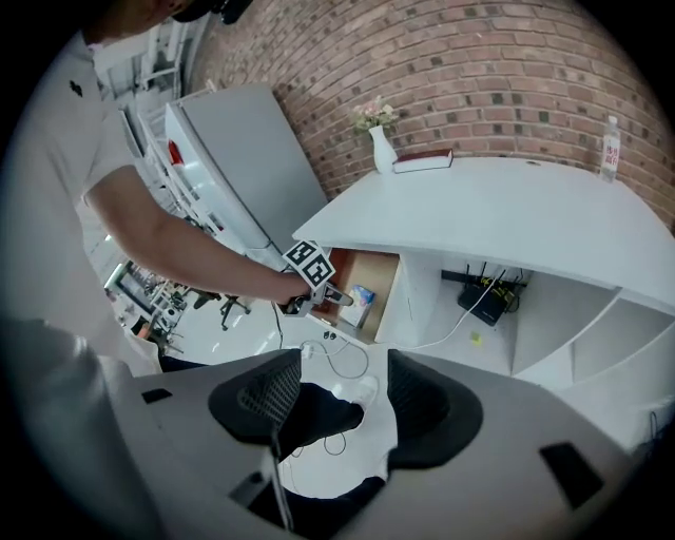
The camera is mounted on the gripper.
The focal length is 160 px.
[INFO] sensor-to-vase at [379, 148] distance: 61.1 centimeters
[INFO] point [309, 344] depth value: 113.1 centimeters
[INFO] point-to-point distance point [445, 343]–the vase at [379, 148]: 106.4 centimeters
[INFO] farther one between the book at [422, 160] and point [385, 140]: point [385, 140]
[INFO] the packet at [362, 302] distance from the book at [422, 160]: 60.0 centimeters
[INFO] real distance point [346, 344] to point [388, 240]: 90.4 centimeters
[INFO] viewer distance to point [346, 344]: 102.0 centimeters
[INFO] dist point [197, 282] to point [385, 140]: 83.9 centimeters
